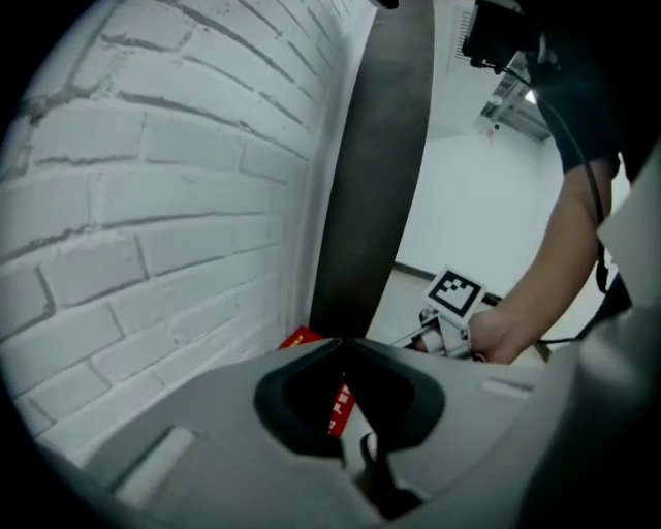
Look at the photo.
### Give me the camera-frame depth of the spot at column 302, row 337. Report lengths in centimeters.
The camera is 33.5 cm from the spot at column 302, row 337.

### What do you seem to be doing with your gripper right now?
The gripper seems to be positioned at a red item with pale lettering, perhaps to grasp or place it.

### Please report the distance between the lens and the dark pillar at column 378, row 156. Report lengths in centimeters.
Depth: 31.4 cm.

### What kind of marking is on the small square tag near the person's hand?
It has a blocky black-and-white pattern, like a fiducial marker.

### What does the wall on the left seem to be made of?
It seems to be made of bricks painted white.

